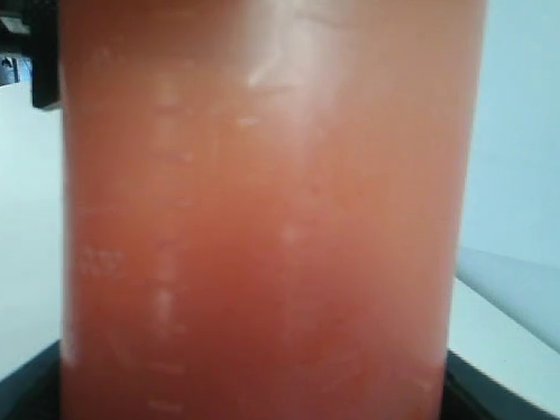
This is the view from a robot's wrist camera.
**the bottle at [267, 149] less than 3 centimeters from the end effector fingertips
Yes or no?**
no

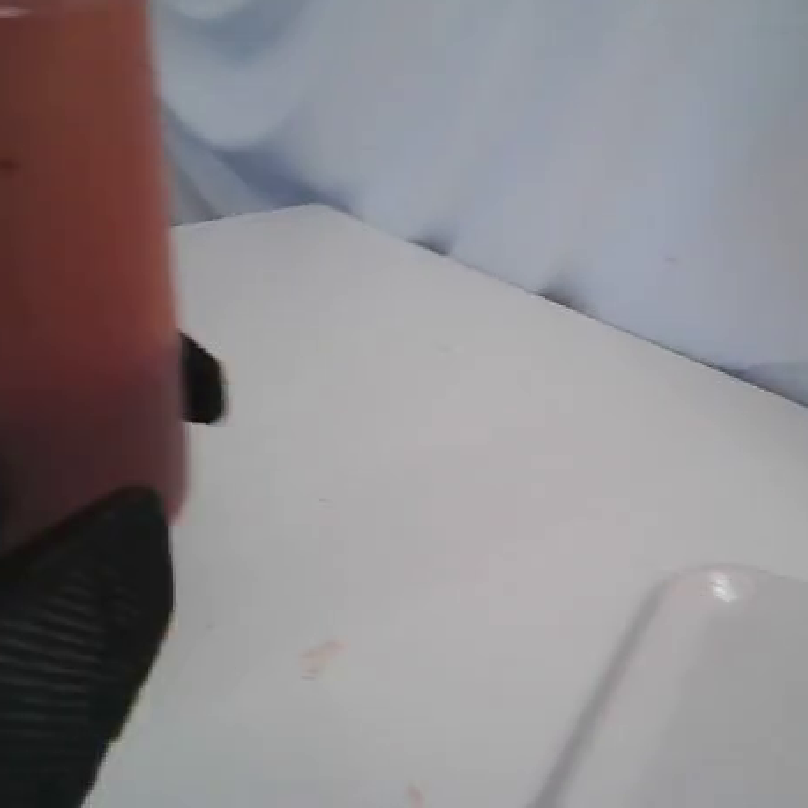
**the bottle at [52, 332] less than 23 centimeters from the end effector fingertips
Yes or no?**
yes

